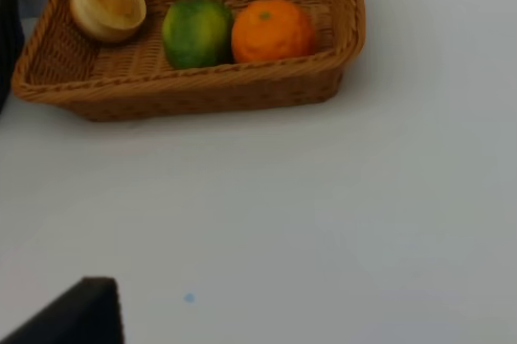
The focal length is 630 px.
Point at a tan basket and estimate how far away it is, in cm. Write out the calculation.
Location: (190, 92)
Edge pixels: (23, 50), (364, 13)
Size in the image = √((364 − 23)² + (50 − 13)²) = 343 px
Physical size ≈ 30.2 cm
Depth = focal length × physical size / size in the image = 630 × 30.2 / 343 = 55.5 cm
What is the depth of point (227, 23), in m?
0.556
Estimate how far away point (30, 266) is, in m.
0.478
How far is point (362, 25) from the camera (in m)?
0.523
